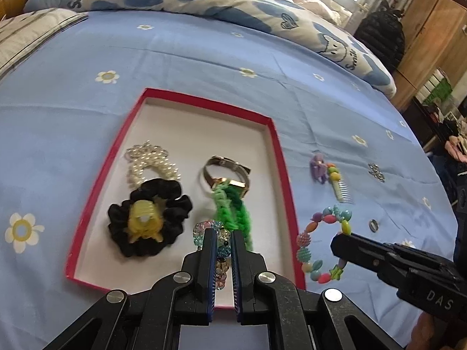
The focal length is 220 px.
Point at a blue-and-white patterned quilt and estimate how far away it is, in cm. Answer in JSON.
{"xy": [245, 1], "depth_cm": 65.6}
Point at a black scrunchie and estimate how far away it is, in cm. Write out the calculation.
Position in the image: (178, 206)
Opposite edges: (132, 191), (169, 245)
Apparent size = sqrt((169 - 132)^2 + (245 - 191)^2) = 65 px
Physical size ≈ 6.2 cm
Distance from the camera = focal length * physical size / apparent size = 220 * 6.2 / 65 = 21.0 cm
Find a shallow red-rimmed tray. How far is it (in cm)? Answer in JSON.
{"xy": [196, 129], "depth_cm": 31.2}
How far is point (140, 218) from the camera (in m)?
0.170
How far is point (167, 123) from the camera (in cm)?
30.2
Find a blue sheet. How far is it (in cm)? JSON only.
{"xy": [37, 162], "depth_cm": 19.6}
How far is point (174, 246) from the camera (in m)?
0.201
